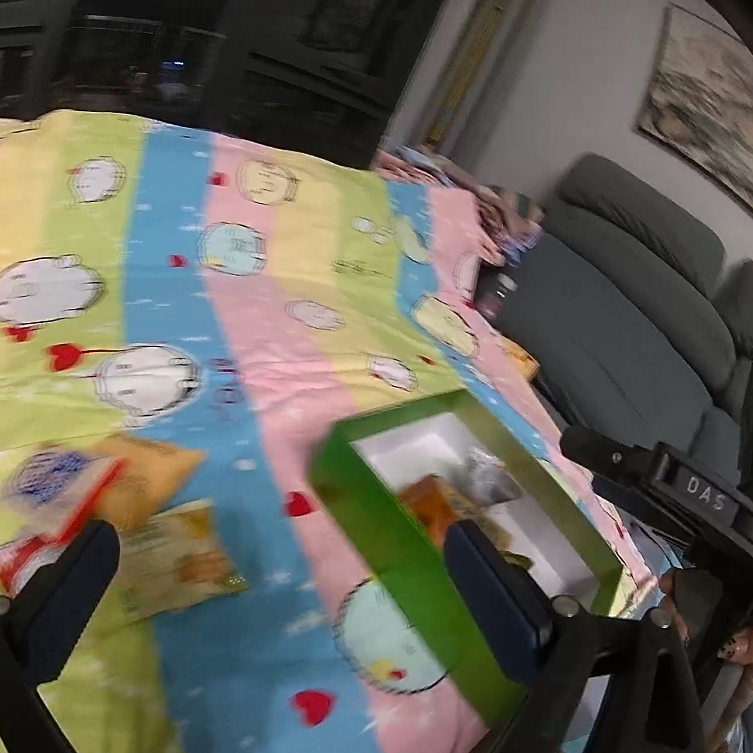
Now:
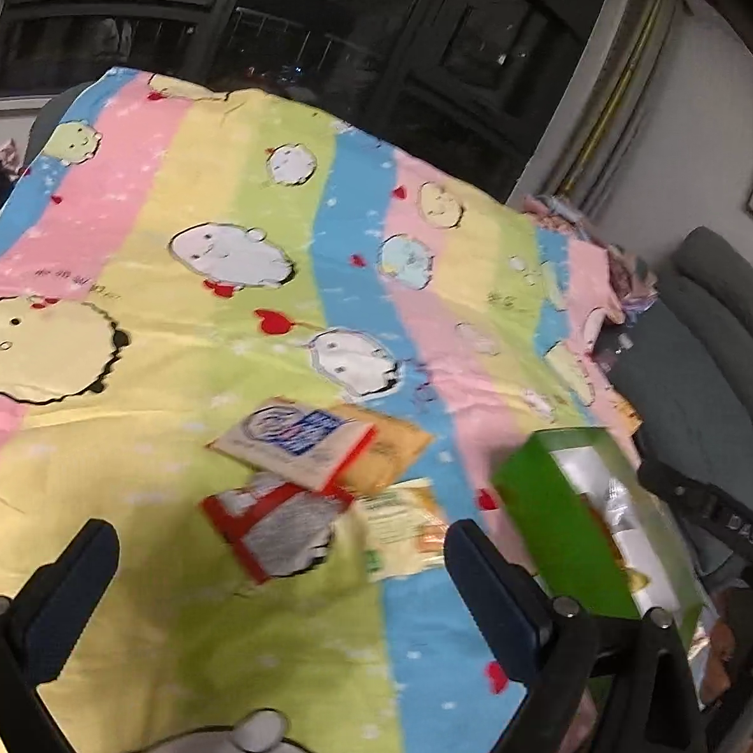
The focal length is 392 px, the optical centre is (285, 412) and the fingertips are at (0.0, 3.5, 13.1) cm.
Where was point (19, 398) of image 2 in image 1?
out of view
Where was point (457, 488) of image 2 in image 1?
[255, 500]
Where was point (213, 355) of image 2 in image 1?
[1, 408]
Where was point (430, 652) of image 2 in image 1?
[216, 687]
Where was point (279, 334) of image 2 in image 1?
[67, 369]
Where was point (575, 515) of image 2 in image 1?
[395, 508]
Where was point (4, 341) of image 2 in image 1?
out of view
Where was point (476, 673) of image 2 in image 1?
[278, 705]
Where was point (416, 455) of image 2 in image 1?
[182, 477]
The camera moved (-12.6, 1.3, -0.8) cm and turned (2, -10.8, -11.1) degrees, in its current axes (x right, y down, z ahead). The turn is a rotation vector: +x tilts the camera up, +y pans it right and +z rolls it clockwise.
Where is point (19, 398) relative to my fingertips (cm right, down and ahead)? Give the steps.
In image 1: out of view, so can't triangulate
Depth by eye ≈ 22.2 cm
Right of the camera ≈ -18.2 cm
Down from the camera ≈ -1.0 cm
Offset = (right, down, depth) − fingertips = (-18.2, -1.0, 22.2) − (0.0, 3.5, 13.1) = (-18.2, -4.5, 9.1) cm
Between the fingers? no
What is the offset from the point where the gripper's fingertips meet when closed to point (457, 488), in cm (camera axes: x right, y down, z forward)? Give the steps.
In image 1: (255, 500)
Lens distortion: too large to triangulate
Depth by eye ≈ 31.1 cm
Right of the camera ≈ 14.9 cm
Down from the camera ≈ 6.6 cm
Offset = (right, down, depth) − fingertips = (14.9, 6.6, 31.1) − (0.0, 3.5, 13.1) = (14.9, 3.1, 18.0) cm
Between the fingers? no
